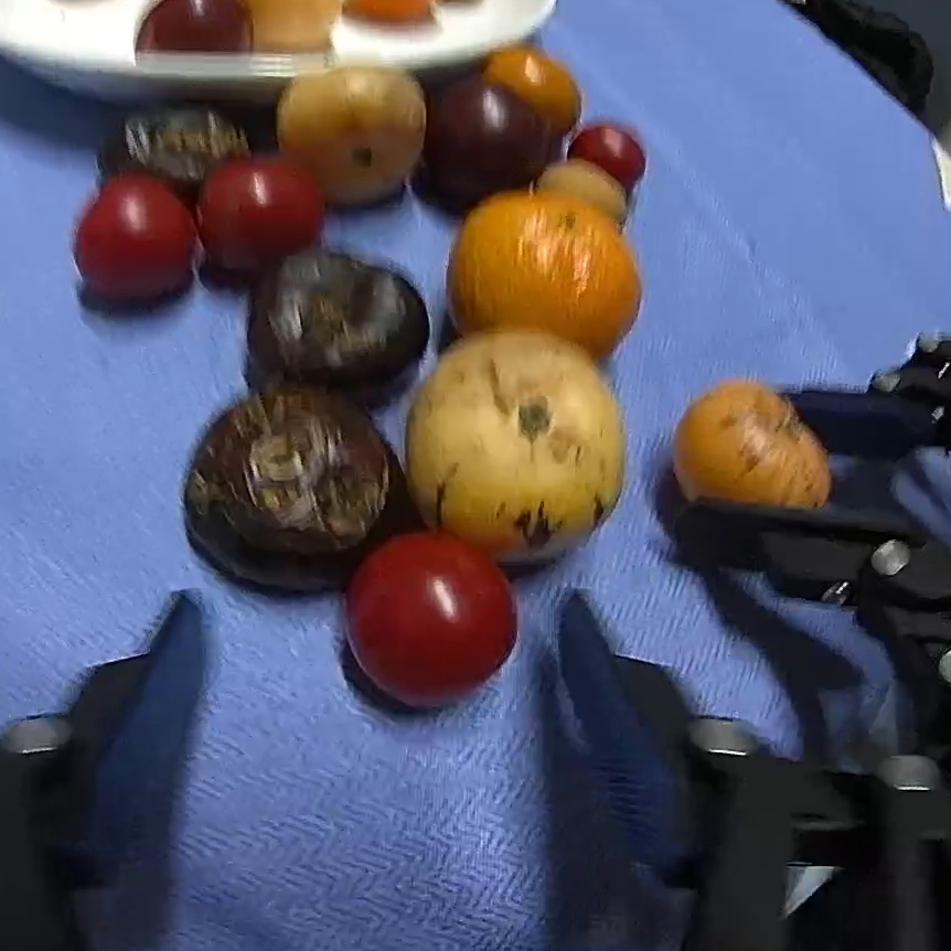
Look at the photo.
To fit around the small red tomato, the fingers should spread 0.03 metres.
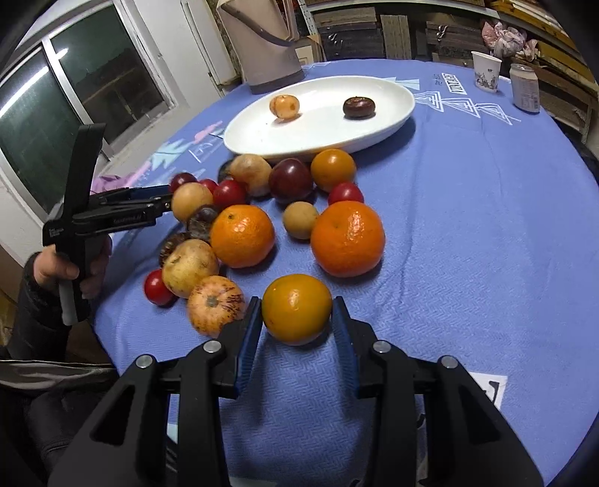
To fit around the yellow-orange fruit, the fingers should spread 0.03 metres.
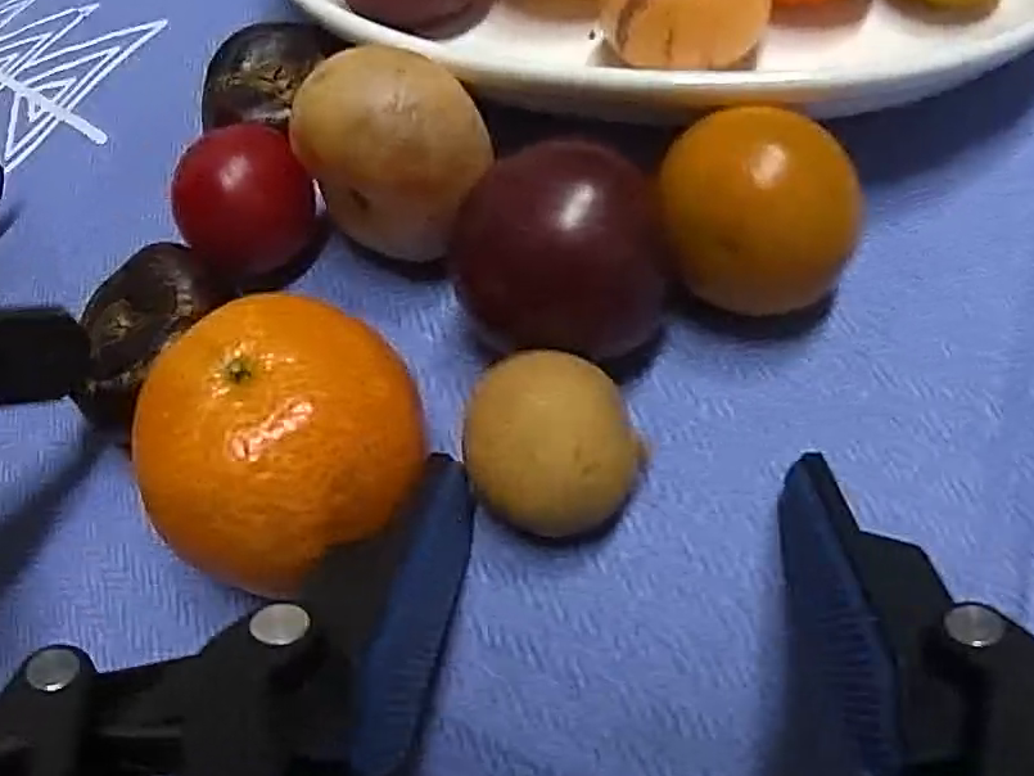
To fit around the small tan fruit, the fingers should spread 0.03 metres.
